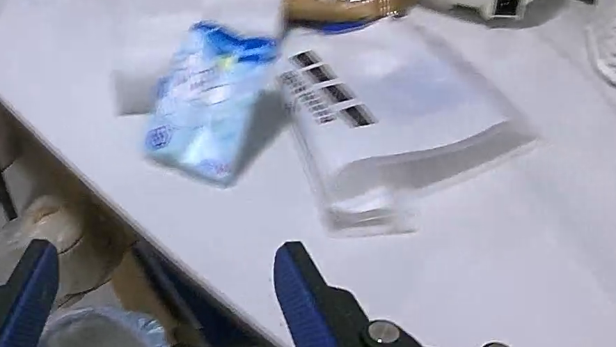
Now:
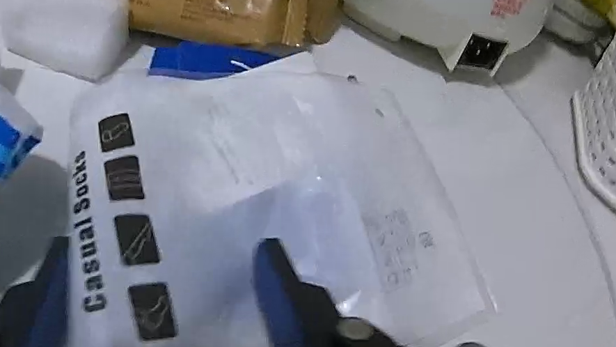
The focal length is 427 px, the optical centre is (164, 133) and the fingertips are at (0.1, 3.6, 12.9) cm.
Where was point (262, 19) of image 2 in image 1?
[369, 2]
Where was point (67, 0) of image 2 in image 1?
out of view
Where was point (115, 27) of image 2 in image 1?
[281, 13]
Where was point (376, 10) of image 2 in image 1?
out of view
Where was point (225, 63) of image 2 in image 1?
[354, 26]
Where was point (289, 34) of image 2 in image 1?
[386, 10]
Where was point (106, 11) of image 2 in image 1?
[274, 2]
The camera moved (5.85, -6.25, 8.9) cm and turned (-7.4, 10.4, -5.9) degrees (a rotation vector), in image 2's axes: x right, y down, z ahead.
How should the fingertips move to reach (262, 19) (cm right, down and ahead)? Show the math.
In image 1: (369, 2)
Lens distortion: too large to triangulate
Depth ≈ 16.5 cm
Right of the camera ≈ 4.0 cm
Down from the camera ≈ -4.6 cm
Offset = (right, down, depth) − fingertips = (4.0, -4.6, 16.5) − (0.1, 3.6, 12.9) = (3.9, -8.2, 3.6) cm
Between the fingers? no
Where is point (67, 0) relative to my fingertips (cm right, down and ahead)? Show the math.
In image 1: out of view, so can't triangulate
Depth ≈ 17.8 cm
Right of the camera ≈ -4.3 cm
Down from the camera ≈ -5.9 cm
Offset = (right, down, depth) − fingertips = (-4.3, -5.9, 17.8) − (0.1, 3.6, 12.9) = (-4.4, -9.5, 4.9) cm
Between the fingers? no
